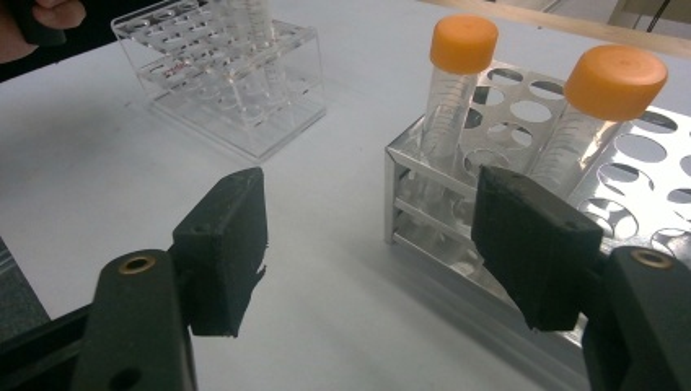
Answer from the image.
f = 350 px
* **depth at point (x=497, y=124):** 6.4 in
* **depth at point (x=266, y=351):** 6.8 in
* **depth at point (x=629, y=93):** 3.5 in
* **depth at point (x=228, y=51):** 9.8 in
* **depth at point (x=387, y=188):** 7.1 in
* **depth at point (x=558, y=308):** 3.0 in
